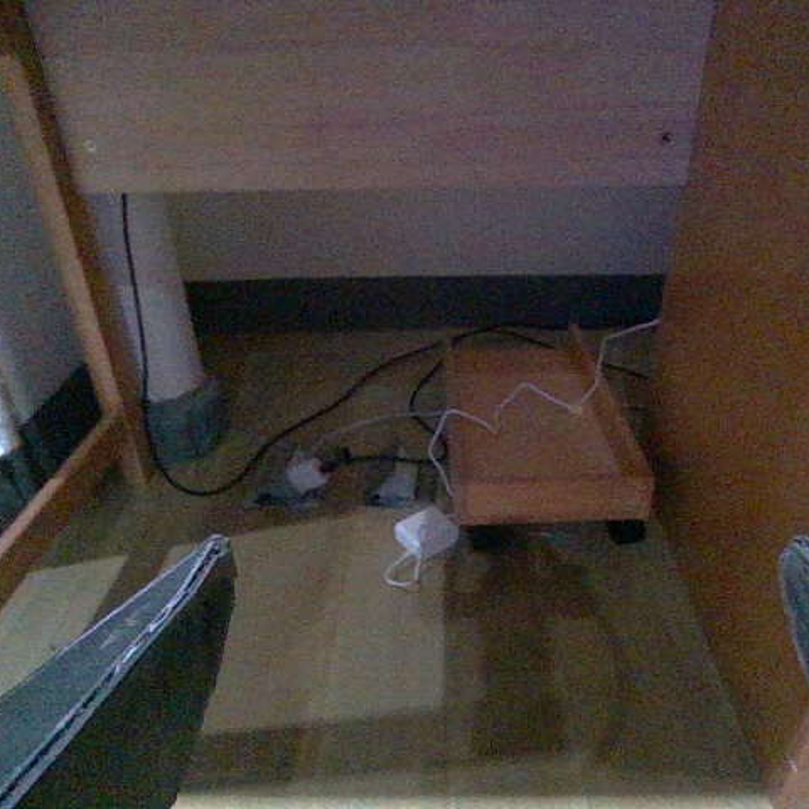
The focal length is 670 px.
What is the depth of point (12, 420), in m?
0.833
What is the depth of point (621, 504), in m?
0.832
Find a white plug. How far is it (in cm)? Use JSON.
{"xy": [425, 533], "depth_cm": 86.6}
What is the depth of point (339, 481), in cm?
98.3
